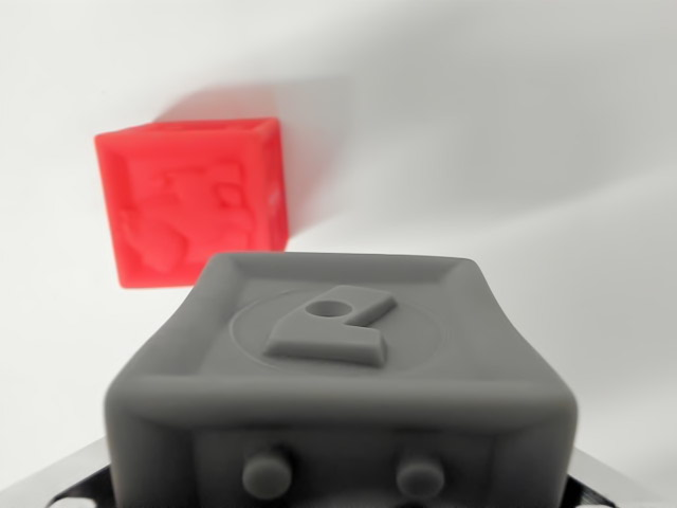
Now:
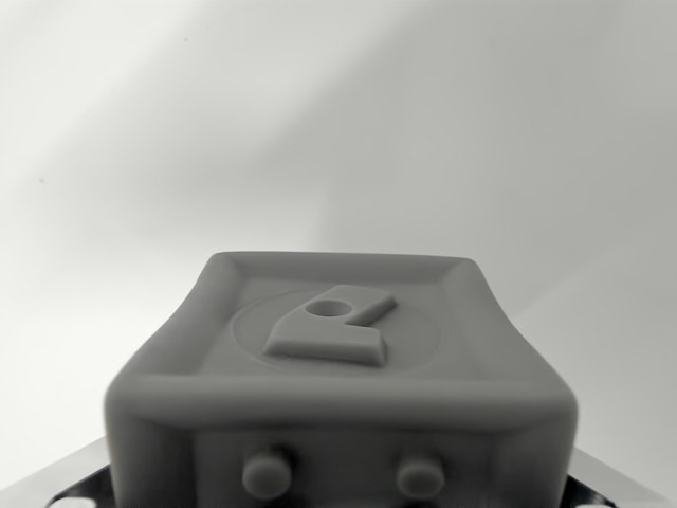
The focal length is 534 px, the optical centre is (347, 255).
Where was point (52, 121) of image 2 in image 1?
out of view
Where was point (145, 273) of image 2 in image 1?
out of view
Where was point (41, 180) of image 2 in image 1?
out of view
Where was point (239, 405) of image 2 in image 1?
moved
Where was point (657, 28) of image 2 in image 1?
out of view
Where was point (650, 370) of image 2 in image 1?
out of view
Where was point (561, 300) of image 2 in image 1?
out of view
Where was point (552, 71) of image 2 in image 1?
out of view
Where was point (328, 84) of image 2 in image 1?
out of view
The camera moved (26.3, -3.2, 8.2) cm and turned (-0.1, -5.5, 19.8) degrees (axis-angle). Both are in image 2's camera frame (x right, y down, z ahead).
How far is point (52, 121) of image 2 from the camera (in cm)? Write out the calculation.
In image 1: out of view, so can't triangulate
Estimated depth ≈ 14.1 cm
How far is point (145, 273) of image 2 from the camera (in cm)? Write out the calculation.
In image 1: out of view, so can't triangulate
Estimated depth ≈ 15.4 cm
